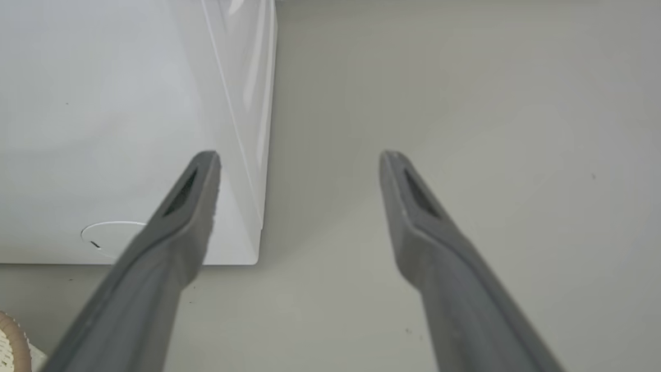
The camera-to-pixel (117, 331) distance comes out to 63 millimetres.
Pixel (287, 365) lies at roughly 440 millimetres from the camera.
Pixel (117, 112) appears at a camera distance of 240 millimetres.
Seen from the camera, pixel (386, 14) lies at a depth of 768 millimetres.
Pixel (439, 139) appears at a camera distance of 601 millimetres.
